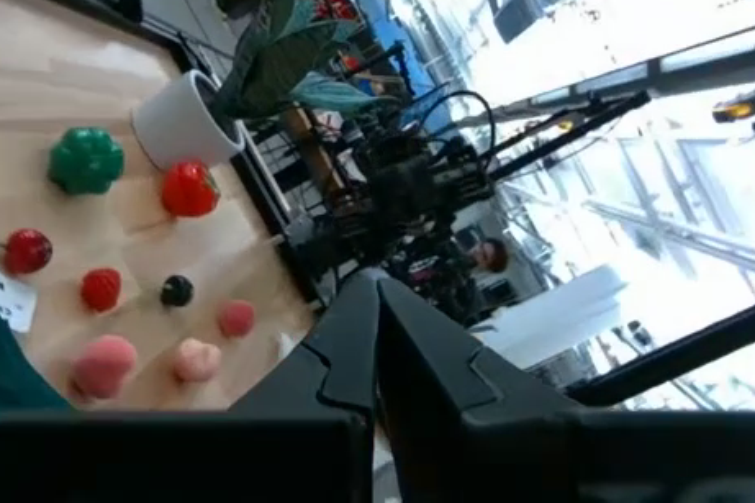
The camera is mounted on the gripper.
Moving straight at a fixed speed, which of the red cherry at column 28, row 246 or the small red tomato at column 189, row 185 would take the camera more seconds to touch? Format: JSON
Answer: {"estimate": "the small red tomato"}
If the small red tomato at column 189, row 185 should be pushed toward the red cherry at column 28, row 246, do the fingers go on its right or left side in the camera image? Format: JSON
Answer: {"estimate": "right"}
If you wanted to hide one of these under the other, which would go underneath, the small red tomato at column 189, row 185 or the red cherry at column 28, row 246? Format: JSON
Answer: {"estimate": "the red cherry"}
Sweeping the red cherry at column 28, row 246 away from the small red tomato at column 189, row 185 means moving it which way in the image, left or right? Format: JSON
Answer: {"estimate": "left"}
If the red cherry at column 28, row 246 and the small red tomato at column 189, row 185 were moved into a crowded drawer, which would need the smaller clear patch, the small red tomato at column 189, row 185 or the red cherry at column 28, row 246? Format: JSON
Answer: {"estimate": "the red cherry"}
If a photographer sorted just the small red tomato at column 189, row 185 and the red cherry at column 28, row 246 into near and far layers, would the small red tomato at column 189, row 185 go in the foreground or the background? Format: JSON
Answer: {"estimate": "the background"}
